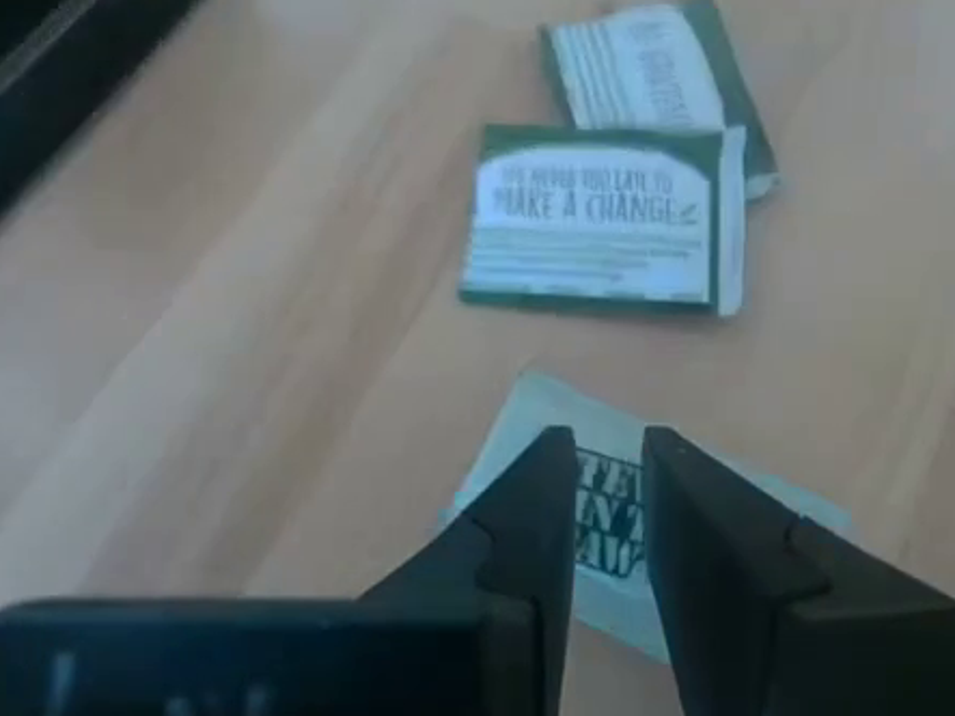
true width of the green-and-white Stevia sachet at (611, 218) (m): 0.051
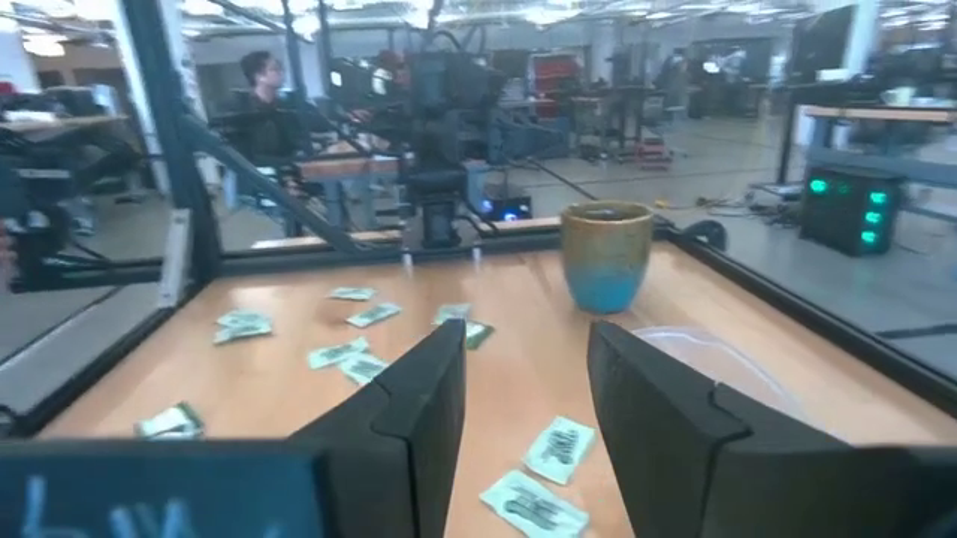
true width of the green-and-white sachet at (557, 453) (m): 0.034
